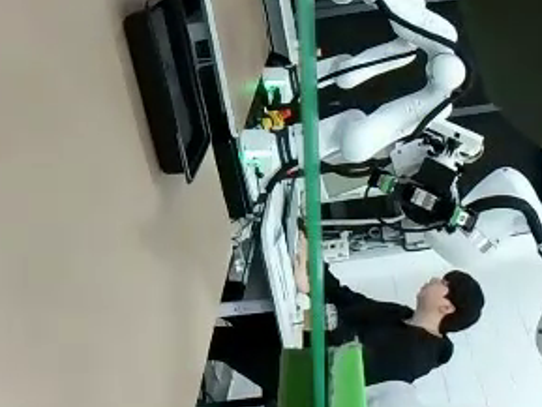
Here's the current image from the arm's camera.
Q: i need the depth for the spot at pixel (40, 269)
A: about 0.405 meters
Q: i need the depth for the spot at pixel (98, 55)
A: about 0.551 meters
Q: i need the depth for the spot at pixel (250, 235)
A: about 1.938 meters
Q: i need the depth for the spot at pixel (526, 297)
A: about 4.311 meters
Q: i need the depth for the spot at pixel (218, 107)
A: about 1.740 meters
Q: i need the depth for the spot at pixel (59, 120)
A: about 0.460 meters
